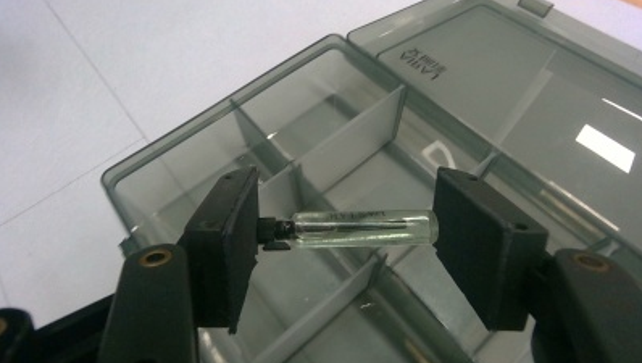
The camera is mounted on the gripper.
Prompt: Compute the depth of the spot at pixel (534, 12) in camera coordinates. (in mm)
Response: 233 millimeters

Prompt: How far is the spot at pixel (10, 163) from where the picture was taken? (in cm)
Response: 19.6 centimeters

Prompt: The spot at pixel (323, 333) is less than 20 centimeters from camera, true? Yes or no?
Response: yes

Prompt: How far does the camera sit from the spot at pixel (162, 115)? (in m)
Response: 0.209 meters

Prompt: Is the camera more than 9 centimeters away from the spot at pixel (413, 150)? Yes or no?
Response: yes

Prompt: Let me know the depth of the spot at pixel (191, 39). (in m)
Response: 0.241 meters

